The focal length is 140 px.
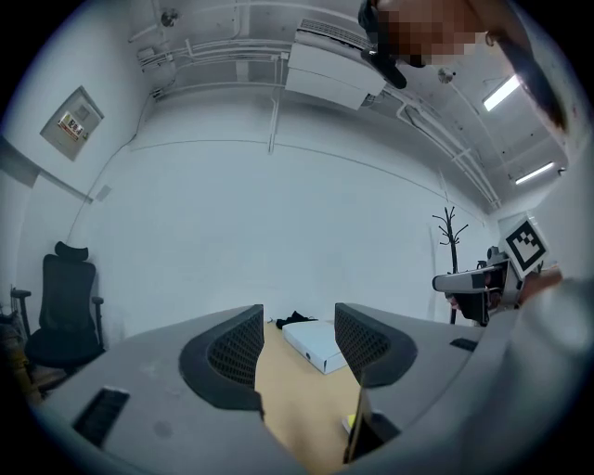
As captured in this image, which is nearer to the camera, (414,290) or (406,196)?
(414,290)

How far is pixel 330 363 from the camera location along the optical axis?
1.138 ft

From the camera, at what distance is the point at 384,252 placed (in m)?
1.055

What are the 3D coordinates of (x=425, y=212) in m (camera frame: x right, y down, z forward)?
(1.467, -0.282, 1.299)

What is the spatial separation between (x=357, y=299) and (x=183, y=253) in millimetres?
1245

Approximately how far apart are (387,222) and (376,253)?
32.9cm

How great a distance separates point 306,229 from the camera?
96.4 centimetres

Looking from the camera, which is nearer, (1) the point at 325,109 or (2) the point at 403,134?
(1) the point at 325,109

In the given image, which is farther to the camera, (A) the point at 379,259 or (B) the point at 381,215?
(B) the point at 381,215

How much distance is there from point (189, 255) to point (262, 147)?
1008mm

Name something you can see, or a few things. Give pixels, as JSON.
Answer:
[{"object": "book", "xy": [349, 423]}]

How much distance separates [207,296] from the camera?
74.4 cm

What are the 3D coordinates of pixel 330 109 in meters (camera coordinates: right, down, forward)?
(0.396, -1.623, 1.386)

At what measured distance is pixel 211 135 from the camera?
98.3 cm

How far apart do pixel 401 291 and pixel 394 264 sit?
9.88 inches

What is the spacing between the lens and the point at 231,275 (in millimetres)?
805

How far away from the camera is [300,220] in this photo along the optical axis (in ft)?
3.181

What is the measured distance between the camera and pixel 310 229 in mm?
969
